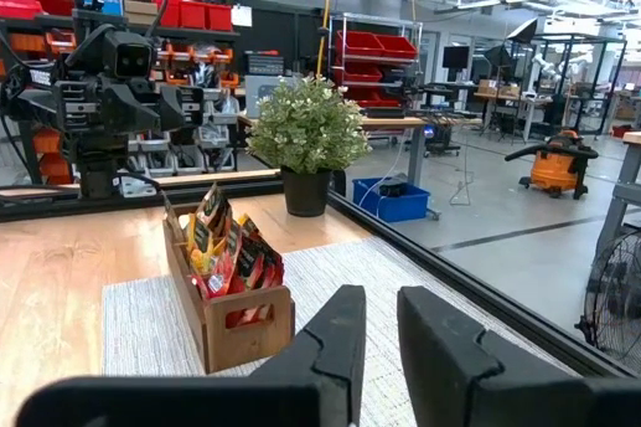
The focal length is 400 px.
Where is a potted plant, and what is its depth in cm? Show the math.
Location: (308, 138)
Endpoints: (261, 111), (339, 169)
Span in pixels = sqrt((339 - 261)**2 + (169 - 111)**2) = 97 px
Physical span ~ 14.5 cm
Distance = focal length * physical span / span in pixels = 400 * 14.5 / 97 = 59.8 cm
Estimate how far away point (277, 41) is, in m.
4.608
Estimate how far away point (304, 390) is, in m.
0.035
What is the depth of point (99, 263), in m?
0.486
